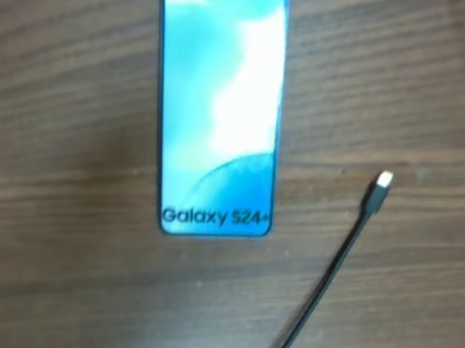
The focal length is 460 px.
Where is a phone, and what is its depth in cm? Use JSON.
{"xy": [220, 107], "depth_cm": 28.6}
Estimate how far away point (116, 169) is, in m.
0.298
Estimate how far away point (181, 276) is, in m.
0.320
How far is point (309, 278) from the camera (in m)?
0.329
